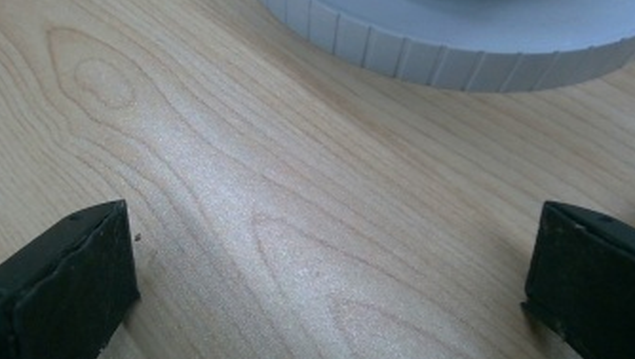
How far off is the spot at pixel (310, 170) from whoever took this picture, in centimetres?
11.0
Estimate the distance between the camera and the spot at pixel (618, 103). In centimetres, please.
12.5
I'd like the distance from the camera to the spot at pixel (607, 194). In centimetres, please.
11.0
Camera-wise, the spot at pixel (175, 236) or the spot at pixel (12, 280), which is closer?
spot at pixel (12, 280)
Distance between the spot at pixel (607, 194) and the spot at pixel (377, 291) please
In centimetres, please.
6.7
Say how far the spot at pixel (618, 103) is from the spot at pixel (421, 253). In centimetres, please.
7.8
